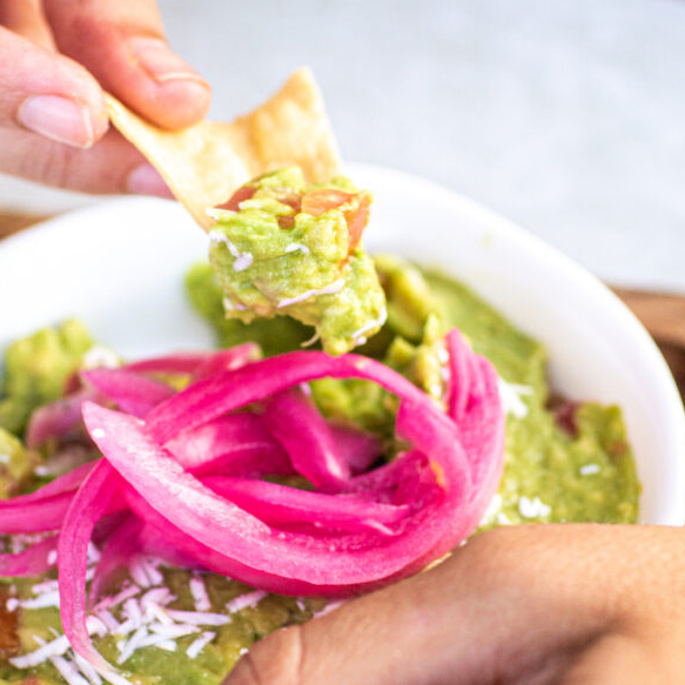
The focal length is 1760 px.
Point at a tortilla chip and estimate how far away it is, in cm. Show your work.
Location: (239, 145)
Edges: (149, 160), (333, 131)
Size in pixels = √((333 - 149)² + (160 - 131)²) = 186 px
Physical size ≈ 3.4 cm
Depth = focal length × physical size / size in pixels = 1760 × 3.4 / 186 = 32.2 cm
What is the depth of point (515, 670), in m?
0.243
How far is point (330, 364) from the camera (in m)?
0.309
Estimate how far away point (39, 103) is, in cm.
30.6
